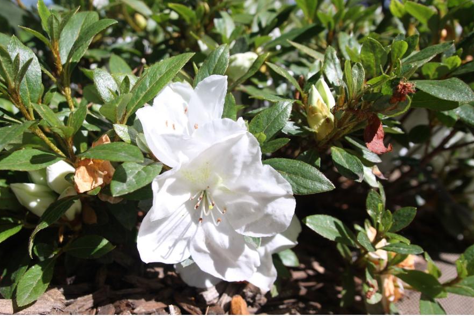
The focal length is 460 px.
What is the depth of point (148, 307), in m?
0.278
